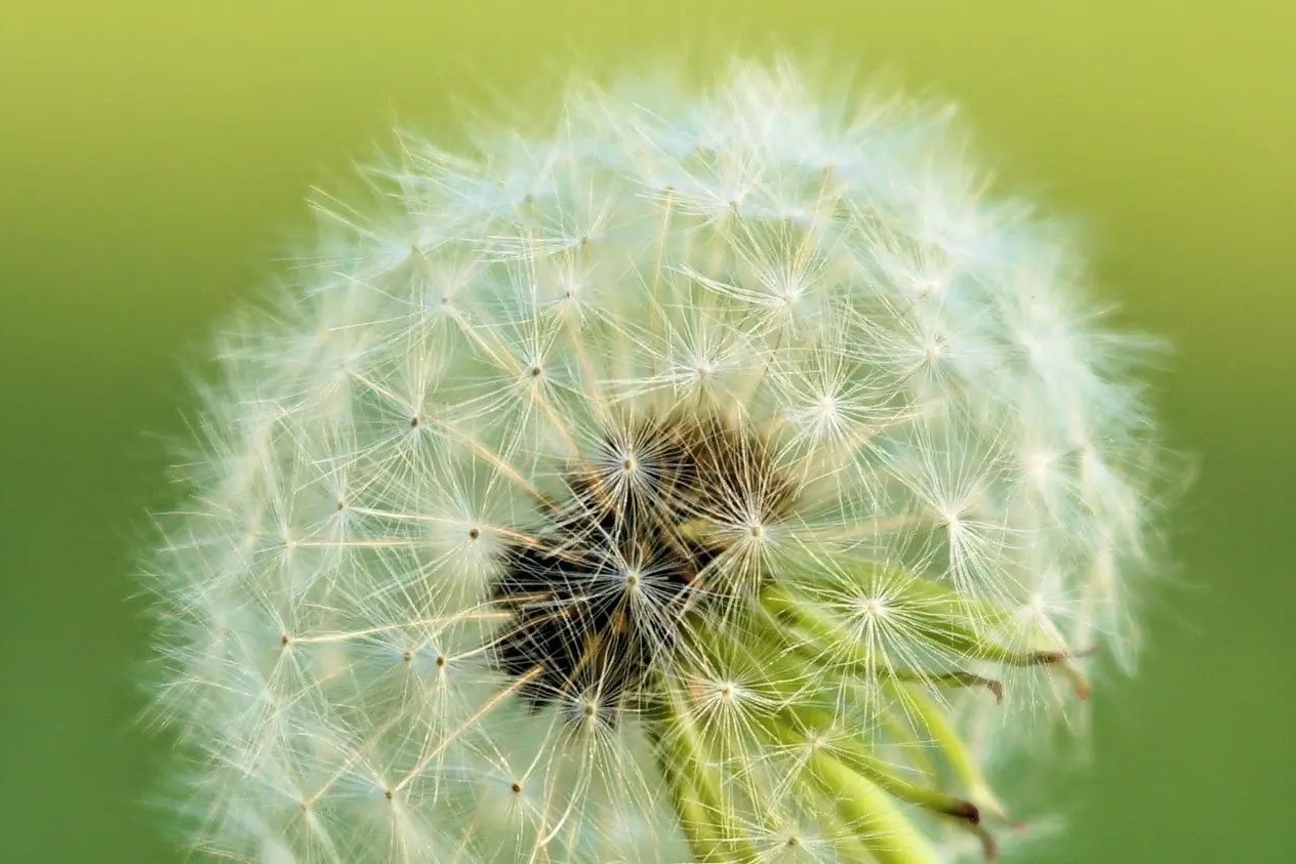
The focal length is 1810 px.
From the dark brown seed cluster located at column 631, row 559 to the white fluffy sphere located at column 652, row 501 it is 0.3 centimetres.
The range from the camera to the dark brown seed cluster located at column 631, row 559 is 7.7 centimetres.
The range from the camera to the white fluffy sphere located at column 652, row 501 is 7.7 centimetres.
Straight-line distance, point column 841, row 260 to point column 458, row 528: 2.1 centimetres.
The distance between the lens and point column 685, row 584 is 7.7 centimetres.
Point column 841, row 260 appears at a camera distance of 8.2 centimetres.
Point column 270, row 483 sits 8.5 centimetres from the camera.
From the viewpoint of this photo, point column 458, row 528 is 7.8 centimetres away.
